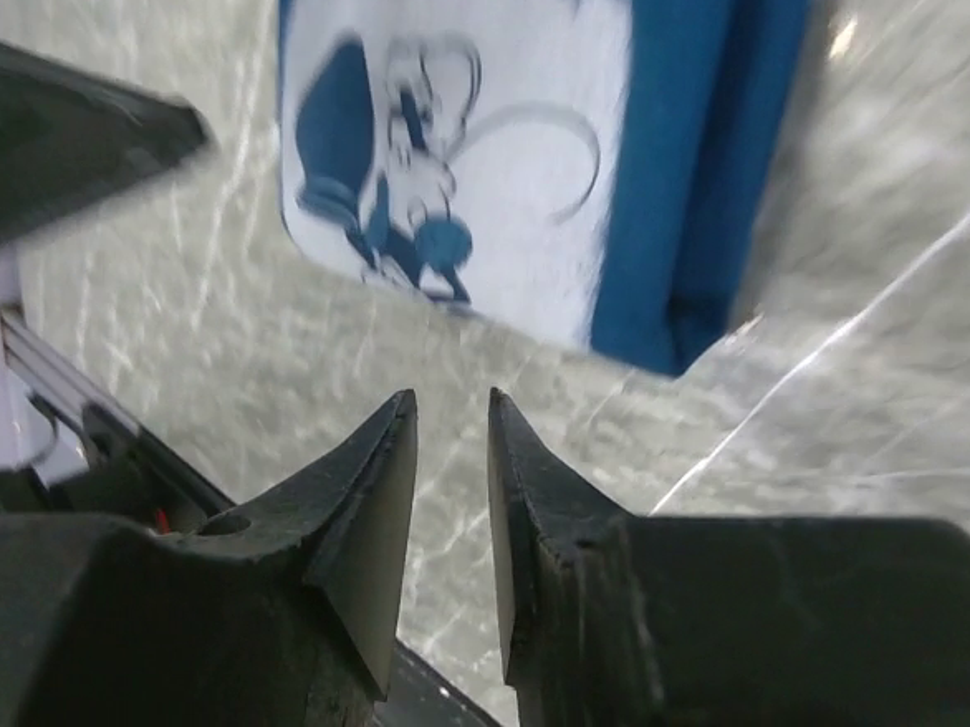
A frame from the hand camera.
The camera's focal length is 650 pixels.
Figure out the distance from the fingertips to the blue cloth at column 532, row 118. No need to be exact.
10 centimeters
